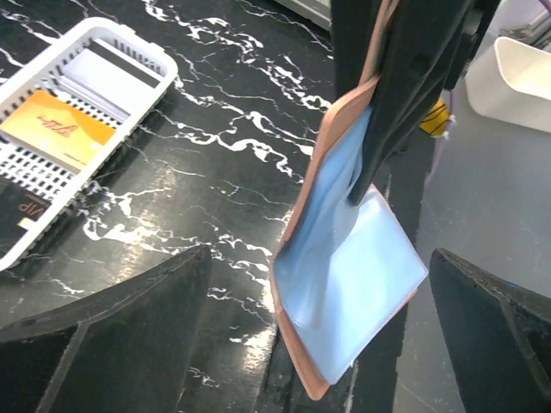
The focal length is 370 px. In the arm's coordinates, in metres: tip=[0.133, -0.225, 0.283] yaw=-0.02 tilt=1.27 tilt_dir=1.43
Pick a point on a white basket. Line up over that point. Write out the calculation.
White basket: at (9, 159)
Where the gripper would land: (310, 259)
Offset right in the picture ≈ -0.217 m
Offset up in the picture ≈ 0.136 m
Picture right, in the arm's axes = (cos(yaw), sin(yaw)) = (cos(-0.02), sin(-0.02)) = (1.000, -0.020)
Picture up, in the arm's axes = (-sin(yaw), cos(yaw)) = (0.020, 1.000)
Move = offset right · picture right + offset up · picture up = -0.217 · (1.000, -0.020) + 0.136 · (0.020, 1.000) = (-0.214, 0.140) m
New position = tip + move = (0.133, -0.225) + (-0.214, 0.140) = (-0.081, -0.085) m
Distance to move = √((-0.214)² + 0.140²) = 0.256 m
Lined up already (within 0.02 m)? 0.256 ≥ 0.02, so no
